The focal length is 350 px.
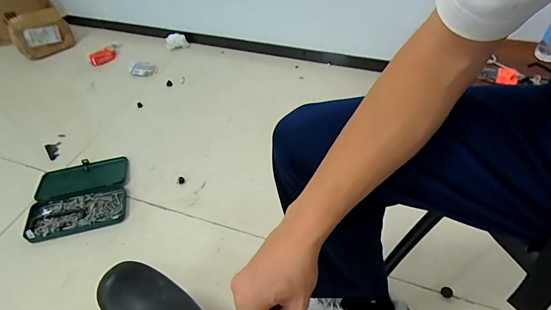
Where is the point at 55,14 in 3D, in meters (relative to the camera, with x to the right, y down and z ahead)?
(-0.792, -0.504, 1.249)

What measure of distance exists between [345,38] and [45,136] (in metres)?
1.060

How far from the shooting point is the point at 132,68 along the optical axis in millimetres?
1283

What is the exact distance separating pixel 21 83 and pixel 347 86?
1166 millimetres

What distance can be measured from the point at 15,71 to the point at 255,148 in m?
0.950

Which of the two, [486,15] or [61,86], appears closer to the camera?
[486,15]

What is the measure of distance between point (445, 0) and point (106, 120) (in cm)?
109.3

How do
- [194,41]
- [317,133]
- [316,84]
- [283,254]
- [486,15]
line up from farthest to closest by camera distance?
1. [194,41]
2. [316,84]
3. [317,133]
4. [283,254]
5. [486,15]

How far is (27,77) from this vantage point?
1246 mm

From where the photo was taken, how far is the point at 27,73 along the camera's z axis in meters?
1.257

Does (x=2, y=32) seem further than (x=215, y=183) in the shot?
Yes

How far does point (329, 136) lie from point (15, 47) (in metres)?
1.471

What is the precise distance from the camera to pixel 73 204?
36.33 inches

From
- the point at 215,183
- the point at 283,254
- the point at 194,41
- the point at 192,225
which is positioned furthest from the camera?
the point at 194,41

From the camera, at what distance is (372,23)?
47.83 inches

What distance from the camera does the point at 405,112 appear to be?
317 millimetres

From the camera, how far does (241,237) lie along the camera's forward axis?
876 mm

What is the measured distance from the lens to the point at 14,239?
2.796 feet

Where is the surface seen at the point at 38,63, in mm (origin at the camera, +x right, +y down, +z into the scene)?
(-888, -340, 1301)

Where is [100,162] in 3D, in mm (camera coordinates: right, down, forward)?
(-516, 21, 1023)

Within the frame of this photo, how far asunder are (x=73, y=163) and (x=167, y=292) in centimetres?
64.1

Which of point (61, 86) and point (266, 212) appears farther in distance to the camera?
point (61, 86)

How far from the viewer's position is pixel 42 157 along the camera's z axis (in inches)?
41.29
